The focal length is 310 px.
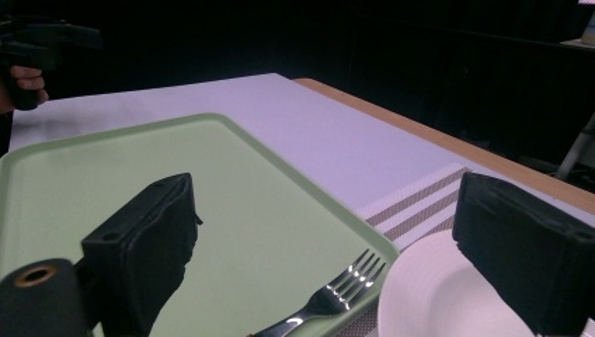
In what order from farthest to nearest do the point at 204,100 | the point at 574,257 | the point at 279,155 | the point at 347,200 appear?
the point at 204,100
the point at 279,155
the point at 347,200
the point at 574,257

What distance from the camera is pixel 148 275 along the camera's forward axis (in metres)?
0.07

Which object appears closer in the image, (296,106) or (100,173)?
(100,173)

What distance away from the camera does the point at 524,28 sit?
4.550ft

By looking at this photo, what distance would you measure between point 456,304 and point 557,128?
5.291ft

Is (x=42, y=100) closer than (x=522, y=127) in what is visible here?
Yes

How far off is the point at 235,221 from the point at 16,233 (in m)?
0.18

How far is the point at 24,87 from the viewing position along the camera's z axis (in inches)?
15.37

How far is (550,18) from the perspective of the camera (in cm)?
132.9

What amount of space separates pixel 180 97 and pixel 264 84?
0.606 feet

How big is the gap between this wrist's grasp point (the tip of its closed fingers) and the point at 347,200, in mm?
221

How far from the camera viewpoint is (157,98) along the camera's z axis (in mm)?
563

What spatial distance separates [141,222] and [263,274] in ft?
0.60

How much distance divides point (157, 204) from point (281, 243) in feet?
0.65

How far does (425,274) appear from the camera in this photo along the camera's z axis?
0.20 m

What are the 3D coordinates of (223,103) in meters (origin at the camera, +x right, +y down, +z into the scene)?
(-0.134, -0.119, 0.560)

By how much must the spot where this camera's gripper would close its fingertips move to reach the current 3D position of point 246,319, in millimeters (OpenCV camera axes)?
(-43, 94, 90)

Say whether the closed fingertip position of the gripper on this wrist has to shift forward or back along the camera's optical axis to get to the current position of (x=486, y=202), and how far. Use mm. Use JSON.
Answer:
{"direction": "back", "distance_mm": 31}

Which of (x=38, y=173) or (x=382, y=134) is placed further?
(x=382, y=134)

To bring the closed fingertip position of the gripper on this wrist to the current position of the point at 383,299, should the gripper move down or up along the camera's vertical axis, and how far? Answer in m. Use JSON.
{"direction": "down", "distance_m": 0.072}

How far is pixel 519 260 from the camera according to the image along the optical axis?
7.1 cm

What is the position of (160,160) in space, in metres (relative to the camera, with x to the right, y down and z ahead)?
(-0.166, -0.009, 0.370)

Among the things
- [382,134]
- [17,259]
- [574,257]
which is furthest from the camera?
[382,134]

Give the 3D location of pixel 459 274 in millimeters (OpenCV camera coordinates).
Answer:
(114, 75, 213)

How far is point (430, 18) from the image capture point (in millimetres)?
1439

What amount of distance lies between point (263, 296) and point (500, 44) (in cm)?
123.3

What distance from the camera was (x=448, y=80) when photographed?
1.41m
